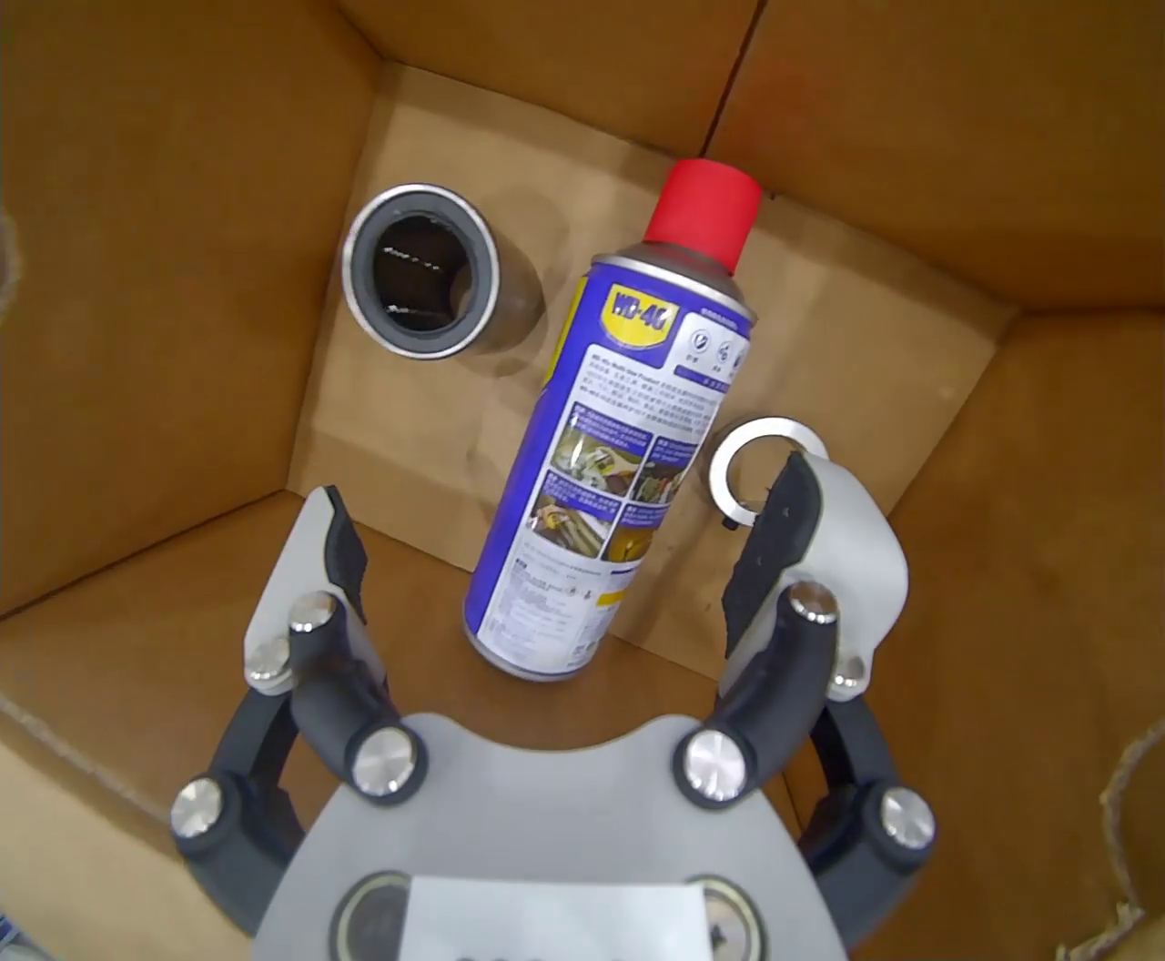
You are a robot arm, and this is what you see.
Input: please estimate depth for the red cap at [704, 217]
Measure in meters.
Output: Around 0.14 meters.
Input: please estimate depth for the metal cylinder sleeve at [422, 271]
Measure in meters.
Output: Around 0.16 meters.
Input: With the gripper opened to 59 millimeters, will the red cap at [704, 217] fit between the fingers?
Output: Yes.
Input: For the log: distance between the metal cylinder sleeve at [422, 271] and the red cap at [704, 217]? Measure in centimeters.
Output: Around 10 centimeters.
